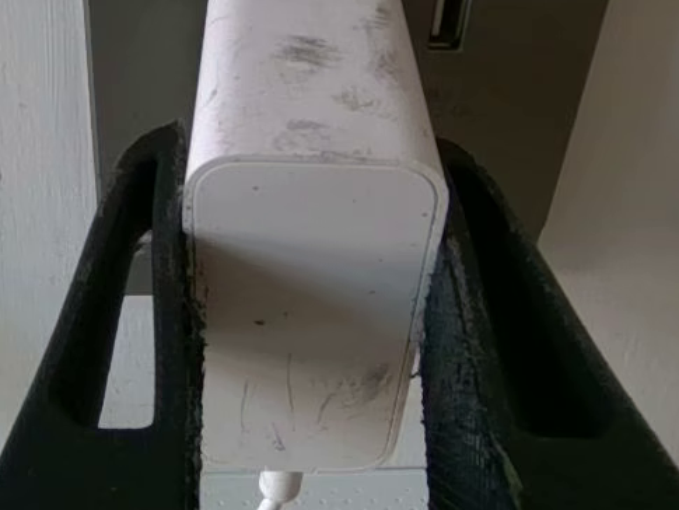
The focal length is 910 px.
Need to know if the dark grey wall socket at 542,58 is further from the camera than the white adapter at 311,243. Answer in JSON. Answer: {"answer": true}
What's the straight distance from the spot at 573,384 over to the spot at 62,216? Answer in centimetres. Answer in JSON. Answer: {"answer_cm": 11.7}
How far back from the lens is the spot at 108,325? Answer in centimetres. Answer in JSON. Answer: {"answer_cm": 9.4}
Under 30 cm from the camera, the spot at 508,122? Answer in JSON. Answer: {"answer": true}
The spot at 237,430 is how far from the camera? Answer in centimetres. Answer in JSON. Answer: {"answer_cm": 12.3}
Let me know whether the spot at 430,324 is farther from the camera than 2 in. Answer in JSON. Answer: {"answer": true}
